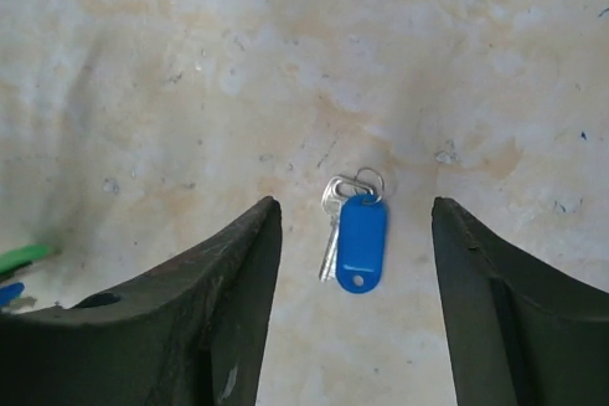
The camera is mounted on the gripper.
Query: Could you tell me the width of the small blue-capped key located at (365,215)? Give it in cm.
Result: 2.3
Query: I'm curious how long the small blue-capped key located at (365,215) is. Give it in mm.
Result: 48
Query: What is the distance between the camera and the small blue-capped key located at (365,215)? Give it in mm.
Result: 230
